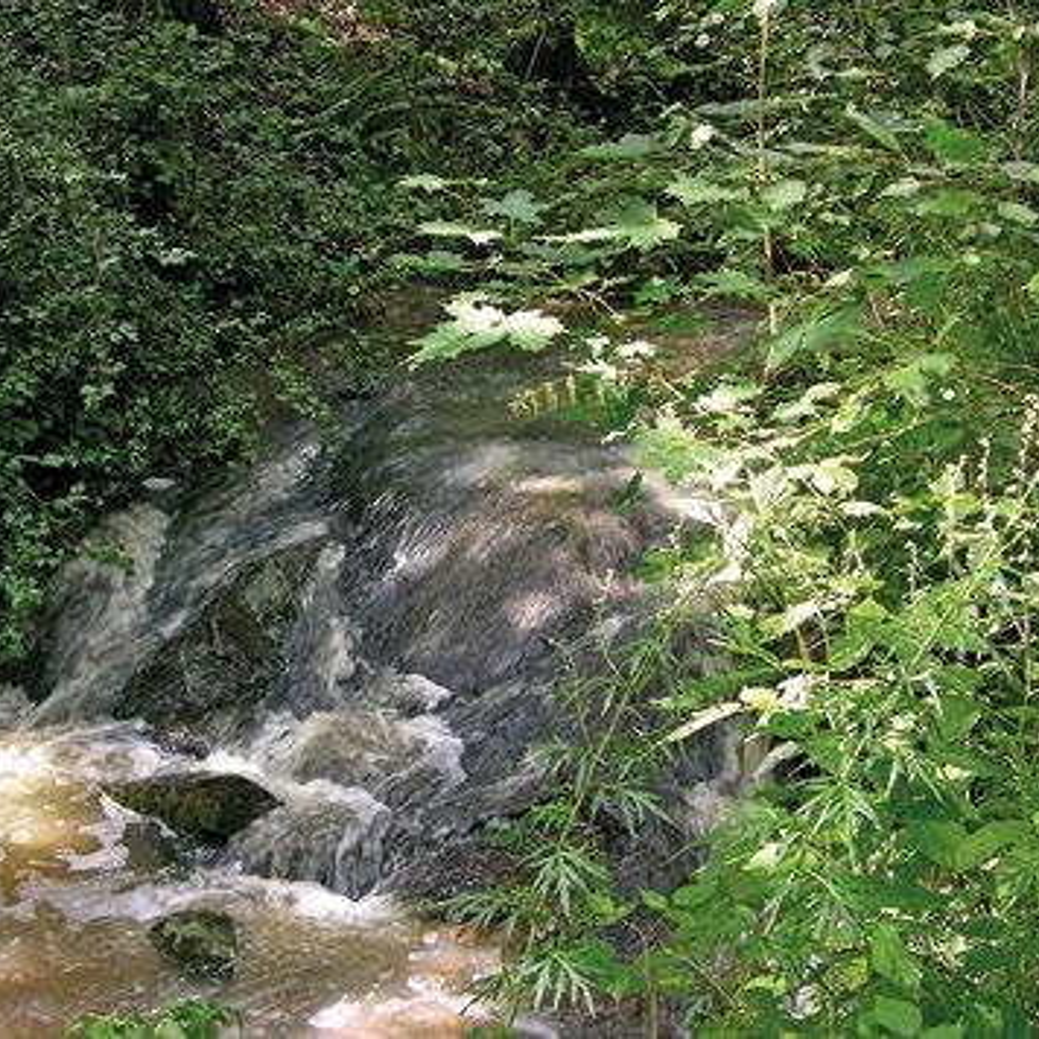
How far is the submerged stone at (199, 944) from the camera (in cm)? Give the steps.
Edge pixels: (149, 937), (238, 937)
Actual size ≈ 27.4 cm
Size in pixels = 238 − 149 = 89 px
Focal length ≈ 1440 px
Depth = focal length × actual size / size in pixels = 1440 × 27.4 / 89 = 443.3 cm
